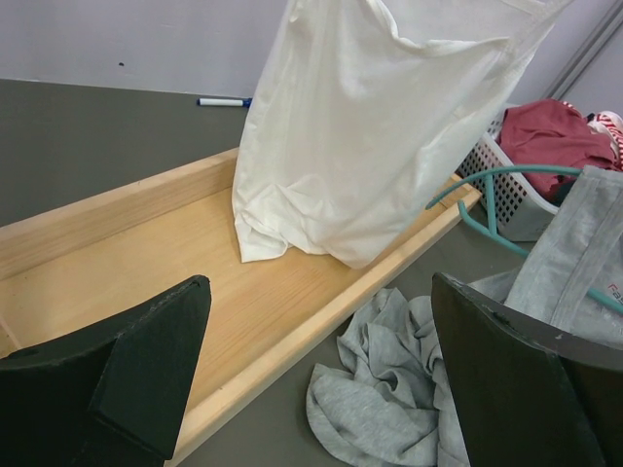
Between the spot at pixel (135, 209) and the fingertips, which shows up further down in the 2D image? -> In the 2D image, the fingertips appear further down.
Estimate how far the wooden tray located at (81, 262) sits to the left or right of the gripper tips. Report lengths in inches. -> 9.0 inches to the left, approximately.
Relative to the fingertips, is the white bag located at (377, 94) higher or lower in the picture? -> The white bag located at (377, 94) is higher in the picture.
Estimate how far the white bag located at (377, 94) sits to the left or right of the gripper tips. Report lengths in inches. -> 1.9 inches to the right, approximately.
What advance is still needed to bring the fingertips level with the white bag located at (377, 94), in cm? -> 21.3 centimetres from the fingertips.
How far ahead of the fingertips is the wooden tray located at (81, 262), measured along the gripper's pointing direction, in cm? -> Close to 12.9 centimetres.
